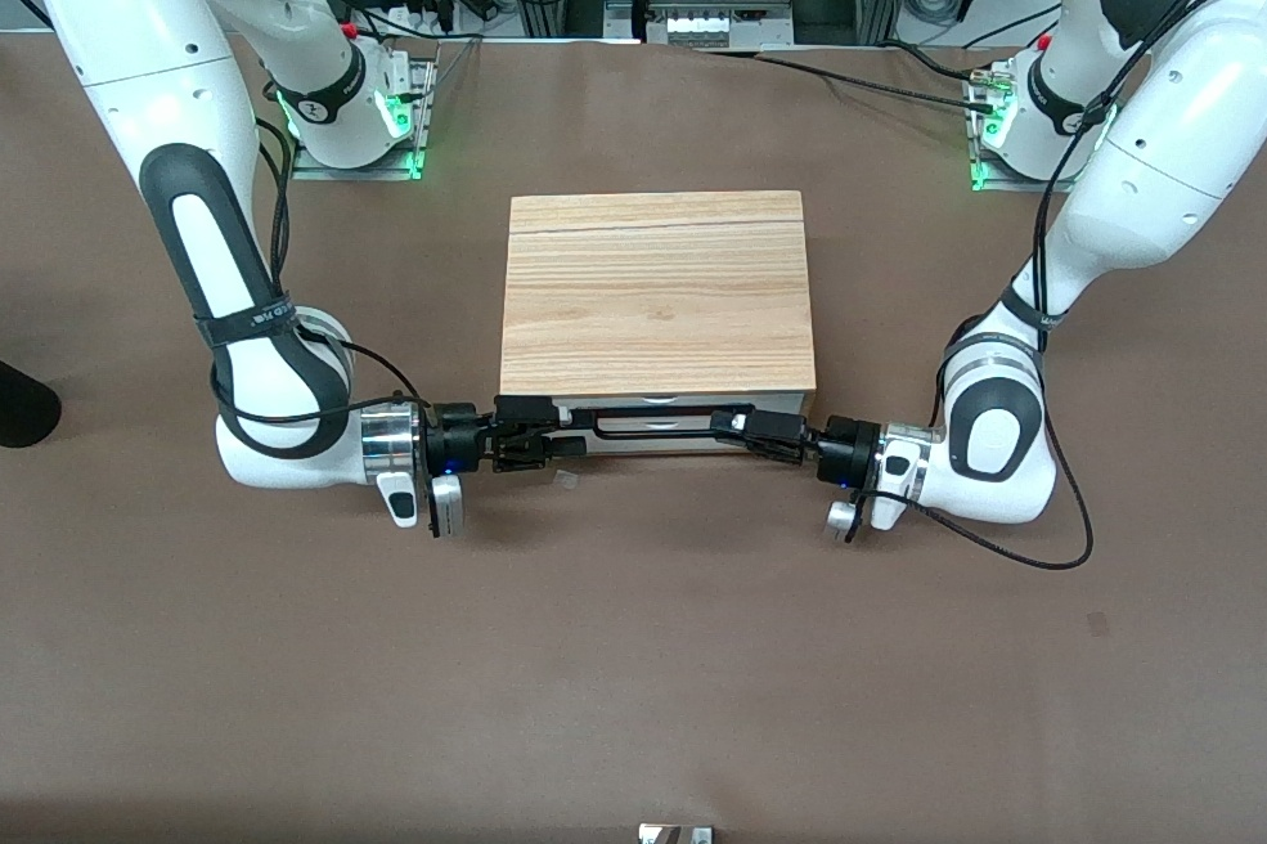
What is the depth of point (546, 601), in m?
1.06
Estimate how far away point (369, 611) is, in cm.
105.4
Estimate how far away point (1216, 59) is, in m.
0.62
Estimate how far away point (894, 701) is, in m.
1.02
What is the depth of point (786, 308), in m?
0.95
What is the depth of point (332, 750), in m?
1.00
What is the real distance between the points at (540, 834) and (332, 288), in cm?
79.8
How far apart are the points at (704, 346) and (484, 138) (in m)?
0.61
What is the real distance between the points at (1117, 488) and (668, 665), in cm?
63.2
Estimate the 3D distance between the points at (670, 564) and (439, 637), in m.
0.30
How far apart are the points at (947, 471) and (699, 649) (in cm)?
38.0
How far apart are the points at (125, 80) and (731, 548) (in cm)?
76.8
